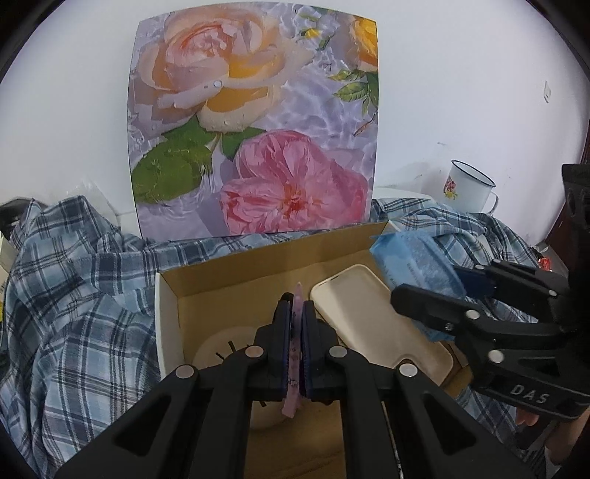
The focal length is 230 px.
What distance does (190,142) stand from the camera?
0.671 feet

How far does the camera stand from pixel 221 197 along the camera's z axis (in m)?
0.240

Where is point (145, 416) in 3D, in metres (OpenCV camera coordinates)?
(-0.045, 0.050, 0.042)

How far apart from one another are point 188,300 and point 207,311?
2.3 centimetres

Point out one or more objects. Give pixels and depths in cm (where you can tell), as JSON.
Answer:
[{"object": "open cardboard box", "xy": [168, 295], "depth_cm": 16.6}, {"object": "blue plaid shirt", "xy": [74, 287]}, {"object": "white enamel mug", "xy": [468, 188], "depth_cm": 31.6}, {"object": "rose-print board", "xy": [254, 125], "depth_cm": 21.3}, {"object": "beige phone case", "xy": [372, 317], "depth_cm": 19.4}, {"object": "thin pink strip", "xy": [293, 369]}]

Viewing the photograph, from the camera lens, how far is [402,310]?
11.5 cm

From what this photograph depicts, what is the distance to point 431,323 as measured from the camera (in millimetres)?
96

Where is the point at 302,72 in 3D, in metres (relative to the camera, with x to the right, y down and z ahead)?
(0.008, -0.193, 0.193)

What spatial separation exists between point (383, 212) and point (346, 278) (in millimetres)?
142

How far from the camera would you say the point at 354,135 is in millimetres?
238

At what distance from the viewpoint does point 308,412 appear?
0.133 metres

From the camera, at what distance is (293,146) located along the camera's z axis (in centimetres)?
23.2

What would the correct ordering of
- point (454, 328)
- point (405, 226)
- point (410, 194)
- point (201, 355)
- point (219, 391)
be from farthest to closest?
point (410, 194)
point (405, 226)
point (201, 355)
point (454, 328)
point (219, 391)

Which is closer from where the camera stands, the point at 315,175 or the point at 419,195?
the point at 315,175

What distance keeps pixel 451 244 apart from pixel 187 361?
30.8cm

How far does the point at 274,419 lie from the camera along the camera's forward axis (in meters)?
0.119

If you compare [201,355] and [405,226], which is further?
[405,226]

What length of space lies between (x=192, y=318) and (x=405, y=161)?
1.468 ft
